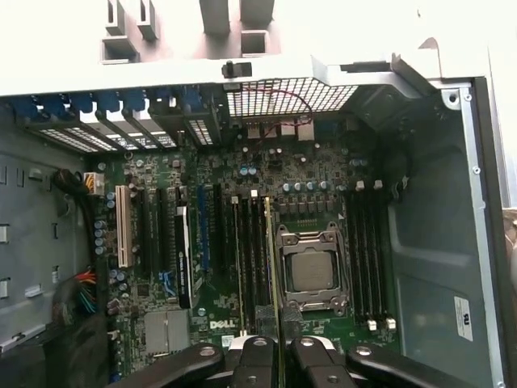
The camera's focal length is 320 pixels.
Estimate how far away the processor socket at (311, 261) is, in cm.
34.1
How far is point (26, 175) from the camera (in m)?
0.253
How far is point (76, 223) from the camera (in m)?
0.324
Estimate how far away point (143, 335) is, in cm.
33.9
